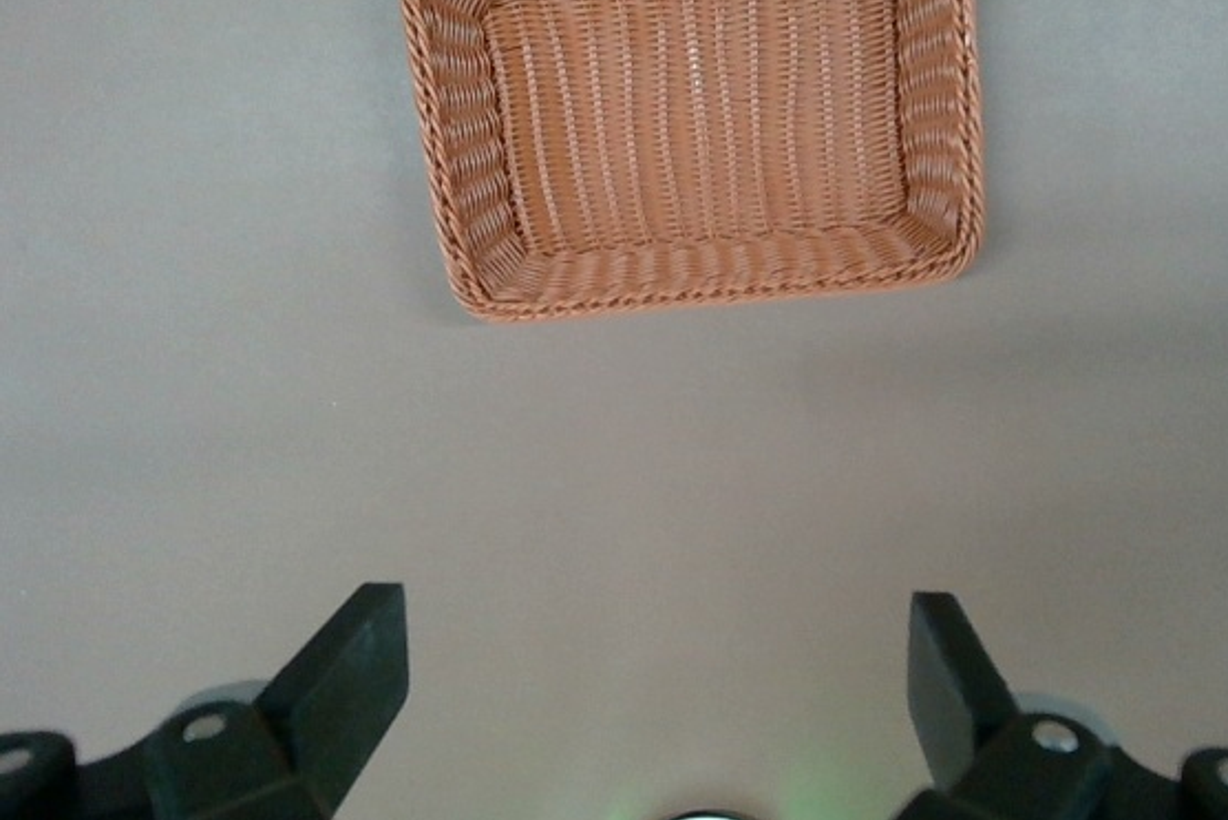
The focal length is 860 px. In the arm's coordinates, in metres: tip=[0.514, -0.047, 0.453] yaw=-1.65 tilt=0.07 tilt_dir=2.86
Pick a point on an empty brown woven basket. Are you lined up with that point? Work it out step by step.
Empty brown woven basket: at (694, 288)
Spot straight below the gripper: (708, 302)
Error right in the image: about -0.008 m
Error up in the image: about 0.016 m
Image right, in the arm's axes = (cos(yaw), sin(yaw)) = (cos(-1.65), sin(-1.65)) = (-0.079, -0.997)
Image up, in the arm's axes = (-sin(yaw), cos(yaw)) = (0.997, -0.079)
Move = error right * image right + error up * image up = -0.008 * (-0.079, -0.997) + 0.016 * (0.997, -0.079) = (0.017, 0.007) m
Target = tip + move = (0.514, -0.047) + (0.017, 0.007) = (0.531, -0.040) m
Distance to move = sqrt(0.017^2 + 0.007^2) = 0.018 m
Lined up (within 0.02 m)? 0.018 < 0.02, so yes
